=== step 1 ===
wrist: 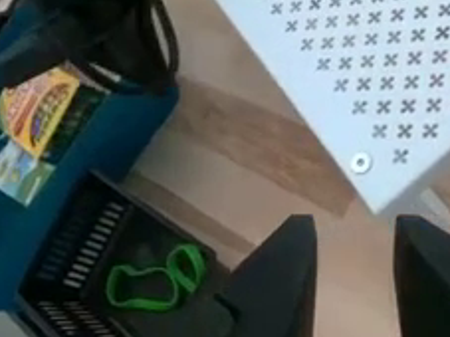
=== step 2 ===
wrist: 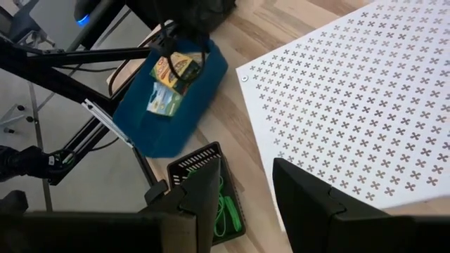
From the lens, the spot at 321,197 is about 6.7 centimeters away.
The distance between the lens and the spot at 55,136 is 228.0 centimeters.
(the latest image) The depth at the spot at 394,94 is 22.6 centimeters.
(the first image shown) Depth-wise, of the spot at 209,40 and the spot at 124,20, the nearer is the spot at 124,20.
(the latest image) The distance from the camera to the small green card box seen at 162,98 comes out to 52.1 centimeters.
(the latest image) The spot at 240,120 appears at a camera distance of 45.7 centimeters.
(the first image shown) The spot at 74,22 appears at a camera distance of 40.3 centimeters.
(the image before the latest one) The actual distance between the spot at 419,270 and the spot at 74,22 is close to 35.2 centimeters.
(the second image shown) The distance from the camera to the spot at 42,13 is 101.2 centimeters.
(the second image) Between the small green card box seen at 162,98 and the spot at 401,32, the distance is 43.2 centimeters.
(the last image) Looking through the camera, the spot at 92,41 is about 82.0 centimeters away.
